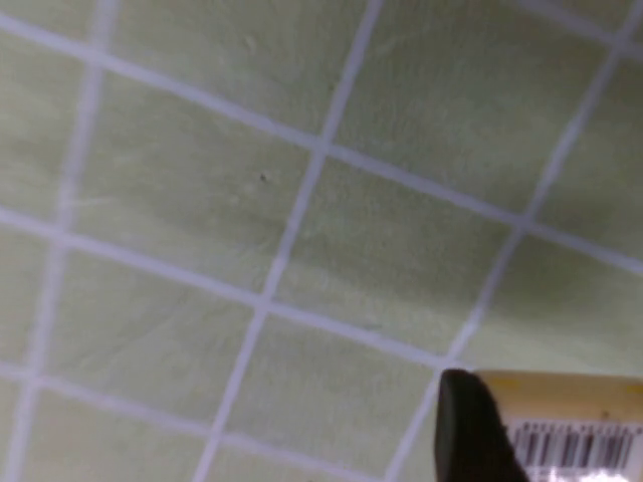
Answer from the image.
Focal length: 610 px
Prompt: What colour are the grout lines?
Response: Pale lavender

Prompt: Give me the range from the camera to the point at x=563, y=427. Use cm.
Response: 11.4

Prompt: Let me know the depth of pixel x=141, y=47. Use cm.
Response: 13.7

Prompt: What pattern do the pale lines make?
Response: A square grid

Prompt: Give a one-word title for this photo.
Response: Floor

